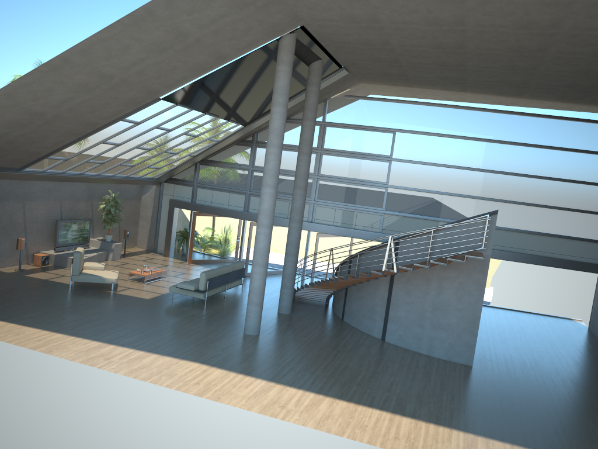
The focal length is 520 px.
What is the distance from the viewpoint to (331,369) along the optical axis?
10613mm

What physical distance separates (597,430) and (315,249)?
10006 mm

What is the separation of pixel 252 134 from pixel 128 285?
6995 millimetres

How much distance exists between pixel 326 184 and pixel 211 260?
571 centimetres

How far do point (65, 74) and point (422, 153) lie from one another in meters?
11.2

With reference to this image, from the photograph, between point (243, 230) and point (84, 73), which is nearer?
point (84, 73)

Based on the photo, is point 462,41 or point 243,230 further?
point 243,230

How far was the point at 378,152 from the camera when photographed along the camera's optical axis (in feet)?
57.0

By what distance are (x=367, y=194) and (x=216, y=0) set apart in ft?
31.7

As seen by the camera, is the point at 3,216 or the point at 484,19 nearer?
the point at 484,19

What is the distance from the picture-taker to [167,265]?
1876 centimetres

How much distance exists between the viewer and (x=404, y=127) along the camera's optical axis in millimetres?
17151

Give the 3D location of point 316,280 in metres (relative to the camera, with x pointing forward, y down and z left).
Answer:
(17.93, 1.93, -0.60)

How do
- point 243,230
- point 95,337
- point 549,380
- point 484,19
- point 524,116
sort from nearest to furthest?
point 484,19 < point 95,337 < point 549,380 < point 524,116 < point 243,230

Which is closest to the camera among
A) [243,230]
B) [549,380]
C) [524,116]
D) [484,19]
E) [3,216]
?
[484,19]

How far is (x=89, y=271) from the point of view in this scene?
14.5 meters

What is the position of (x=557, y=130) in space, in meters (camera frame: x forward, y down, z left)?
(16.42, -2.99, -8.19)

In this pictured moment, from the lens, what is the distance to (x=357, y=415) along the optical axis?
8653 millimetres

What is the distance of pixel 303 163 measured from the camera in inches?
550

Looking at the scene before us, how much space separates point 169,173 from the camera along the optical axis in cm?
1976

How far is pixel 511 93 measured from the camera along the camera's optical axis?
15.8m

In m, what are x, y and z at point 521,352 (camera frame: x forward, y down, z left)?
(13.59, 3.35, -5.85)

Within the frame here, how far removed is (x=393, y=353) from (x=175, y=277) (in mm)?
8111
